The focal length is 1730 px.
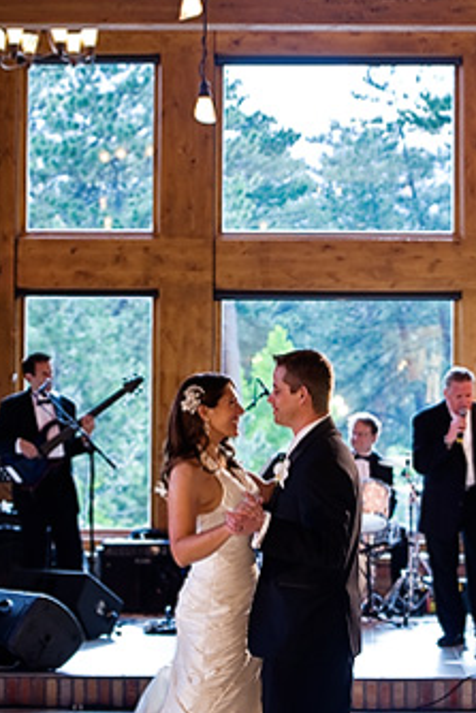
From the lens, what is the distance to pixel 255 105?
46.4 feet

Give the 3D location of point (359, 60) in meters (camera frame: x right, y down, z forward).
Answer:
(0.99, -2.41, 14.03)

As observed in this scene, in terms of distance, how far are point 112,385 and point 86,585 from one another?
3.28 metres

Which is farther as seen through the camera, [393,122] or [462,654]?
[393,122]

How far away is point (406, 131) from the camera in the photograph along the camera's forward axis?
555 inches

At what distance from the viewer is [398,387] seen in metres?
14.2

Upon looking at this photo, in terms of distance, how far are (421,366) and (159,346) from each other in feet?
7.04

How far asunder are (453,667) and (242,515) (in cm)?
461

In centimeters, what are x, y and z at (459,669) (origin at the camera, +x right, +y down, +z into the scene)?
(122, 172, 957)

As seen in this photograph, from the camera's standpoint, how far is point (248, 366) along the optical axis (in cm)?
1415

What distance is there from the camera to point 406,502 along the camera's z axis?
44.6 ft

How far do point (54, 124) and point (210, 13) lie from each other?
12.6 ft

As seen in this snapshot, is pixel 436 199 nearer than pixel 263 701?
No

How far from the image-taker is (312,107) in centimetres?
1417

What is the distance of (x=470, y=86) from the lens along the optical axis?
13837 millimetres

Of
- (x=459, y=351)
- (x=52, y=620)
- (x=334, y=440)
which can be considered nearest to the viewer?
(x=334, y=440)

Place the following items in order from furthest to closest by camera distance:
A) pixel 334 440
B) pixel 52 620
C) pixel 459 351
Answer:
1. pixel 459 351
2. pixel 52 620
3. pixel 334 440

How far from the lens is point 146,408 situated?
46.3ft

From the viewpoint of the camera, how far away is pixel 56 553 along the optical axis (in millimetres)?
11857

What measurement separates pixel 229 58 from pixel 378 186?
1600mm

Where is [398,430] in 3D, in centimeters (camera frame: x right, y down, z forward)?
(131, 60, 1420)

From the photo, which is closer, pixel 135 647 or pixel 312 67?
pixel 135 647

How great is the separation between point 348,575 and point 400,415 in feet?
28.5
